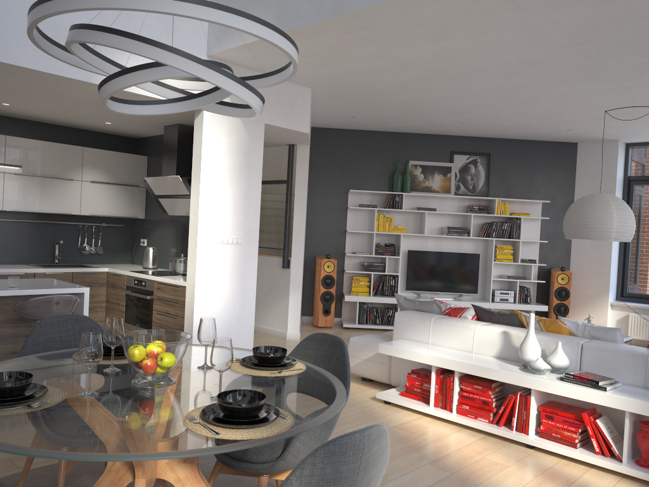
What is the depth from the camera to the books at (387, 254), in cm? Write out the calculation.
Edge pixels: (379, 254), (395, 254)
Real size parallel to the image plane ≈ 24.7 cm
Size in pixels = 395 − 379 = 16 px
Focal length ≈ 560 px
Depth = focal length × real size / size in pixels = 560 × 24.7 / 16 = 864.5 cm
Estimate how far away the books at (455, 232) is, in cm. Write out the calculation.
Edge pixels: (442, 230), (469, 232)
Real size parallel to the image plane ≈ 41.1 cm
Size in pixels = √((469 − 442)² + (232 − 230)²) = 27 px
Depth = focal length × real size / size in pixels = 560 × 41.1 / 27 = 852.4 cm
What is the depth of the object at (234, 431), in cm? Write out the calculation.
Edge pixels: (183, 423), (293, 424)
Real size parallel to the image plane ≈ 36.3 cm
Size in pixels = √((293 − 183)² + (424 − 423)²) = 110 px
Depth = focal length × real size / size in pixels = 560 × 36.3 / 110 = 184.8 cm
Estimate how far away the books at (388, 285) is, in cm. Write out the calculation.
Edge pixels: (388, 274), (387, 296)
Real size parallel to the image plane ≈ 32.3 cm
Size in pixels = √((388 − 387)² + (296 − 274)²) = 22 px
Depth = focal length × real size / size in pixels = 560 × 32.3 / 22 = 822.2 cm
